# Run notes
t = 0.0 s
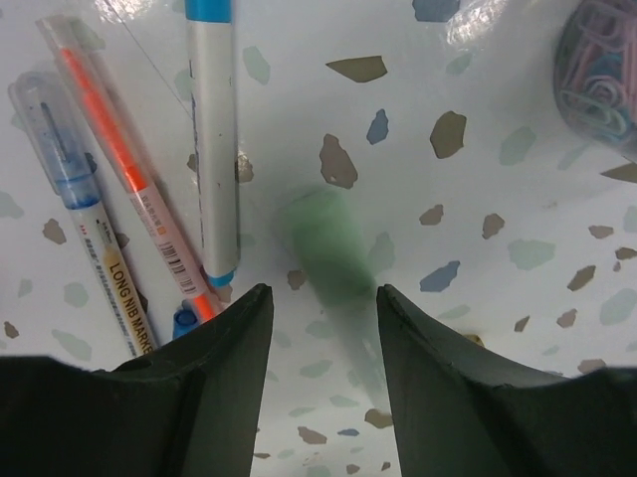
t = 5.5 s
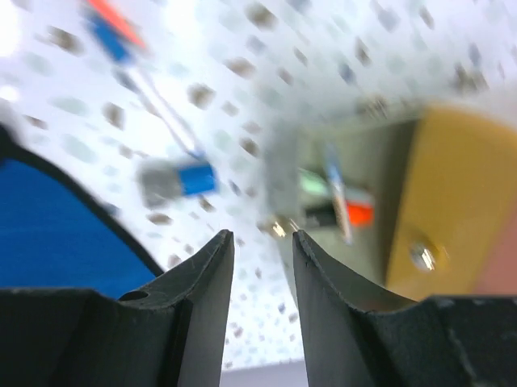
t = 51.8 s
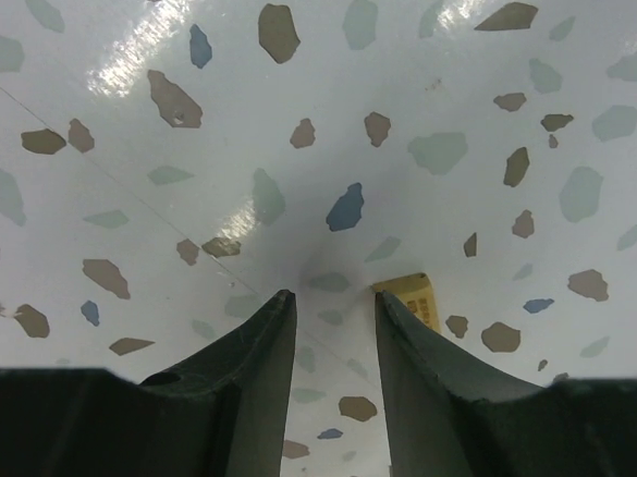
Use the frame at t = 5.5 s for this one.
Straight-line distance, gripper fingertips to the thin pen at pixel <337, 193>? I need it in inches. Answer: roughly 6.6 inches
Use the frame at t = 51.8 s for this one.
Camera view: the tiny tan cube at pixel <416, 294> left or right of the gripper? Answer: right
